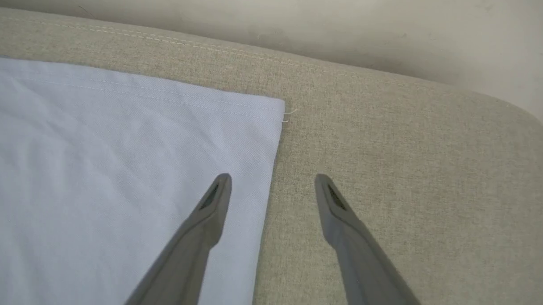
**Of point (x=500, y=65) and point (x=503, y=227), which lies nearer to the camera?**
Point (x=503, y=227), I think.

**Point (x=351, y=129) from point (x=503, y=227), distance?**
About 7 inches apart.

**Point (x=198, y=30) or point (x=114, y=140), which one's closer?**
Should be point (x=114, y=140).

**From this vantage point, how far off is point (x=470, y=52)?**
Close to 11 inches.

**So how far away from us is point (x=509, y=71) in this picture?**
Roughly 11 inches.

